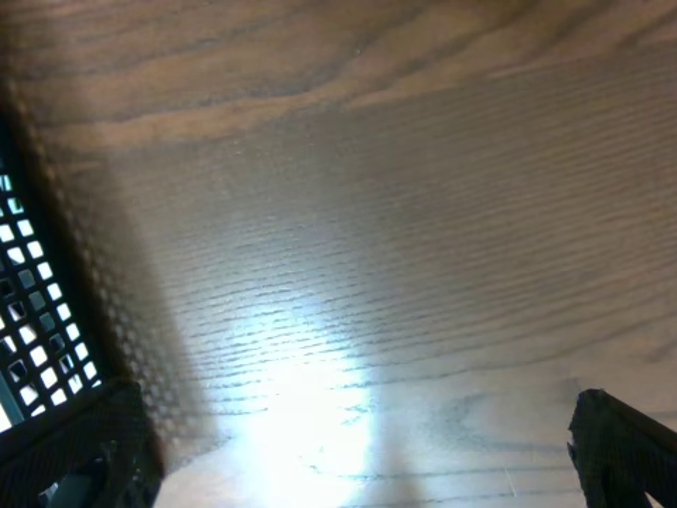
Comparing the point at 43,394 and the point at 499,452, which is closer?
the point at 43,394

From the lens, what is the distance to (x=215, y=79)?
24.4cm

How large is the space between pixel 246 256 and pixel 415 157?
111mm

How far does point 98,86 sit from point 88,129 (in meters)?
0.024

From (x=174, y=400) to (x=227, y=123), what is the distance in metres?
0.174

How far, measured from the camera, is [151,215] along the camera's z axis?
0.264 meters

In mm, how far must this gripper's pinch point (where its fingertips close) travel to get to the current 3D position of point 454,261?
179

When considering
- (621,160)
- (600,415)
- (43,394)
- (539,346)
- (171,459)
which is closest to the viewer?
(600,415)

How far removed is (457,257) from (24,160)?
249 mm

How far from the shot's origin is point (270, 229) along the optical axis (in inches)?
10.31

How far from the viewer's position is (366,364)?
0.278 meters

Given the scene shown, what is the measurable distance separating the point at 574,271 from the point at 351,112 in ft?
0.506

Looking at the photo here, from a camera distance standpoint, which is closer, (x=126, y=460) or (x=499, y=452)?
(x=126, y=460)

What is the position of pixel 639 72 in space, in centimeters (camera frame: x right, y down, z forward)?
(15.6, -9.4, 22.9)

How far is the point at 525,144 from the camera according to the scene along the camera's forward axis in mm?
242

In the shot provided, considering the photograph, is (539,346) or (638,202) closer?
(638,202)

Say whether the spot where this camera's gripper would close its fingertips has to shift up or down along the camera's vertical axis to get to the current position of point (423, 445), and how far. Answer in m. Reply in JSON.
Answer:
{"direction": "down", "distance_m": 0.087}

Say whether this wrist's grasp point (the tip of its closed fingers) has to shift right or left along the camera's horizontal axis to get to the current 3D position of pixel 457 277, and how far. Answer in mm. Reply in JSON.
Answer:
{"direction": "right", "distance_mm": 66}

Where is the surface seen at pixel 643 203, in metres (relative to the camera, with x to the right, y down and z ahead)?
(0.168, -0.028, 0.245)

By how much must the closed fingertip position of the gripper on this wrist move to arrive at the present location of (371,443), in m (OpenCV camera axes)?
(0.018, 0.087, 0.197)

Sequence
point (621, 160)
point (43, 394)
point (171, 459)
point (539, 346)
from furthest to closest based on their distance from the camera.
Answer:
point (171, 459)
point (539, 346)
point (621, 160)
point (43, 394)

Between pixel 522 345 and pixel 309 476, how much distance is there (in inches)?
6.33

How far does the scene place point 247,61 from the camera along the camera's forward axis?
241mm

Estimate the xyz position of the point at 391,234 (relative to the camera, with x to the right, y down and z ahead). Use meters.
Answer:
(0.030, -0.011, 0.258)

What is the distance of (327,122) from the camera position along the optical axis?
0.246m

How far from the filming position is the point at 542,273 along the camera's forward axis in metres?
0.258

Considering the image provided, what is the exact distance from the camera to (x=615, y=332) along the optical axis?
0.863 ft
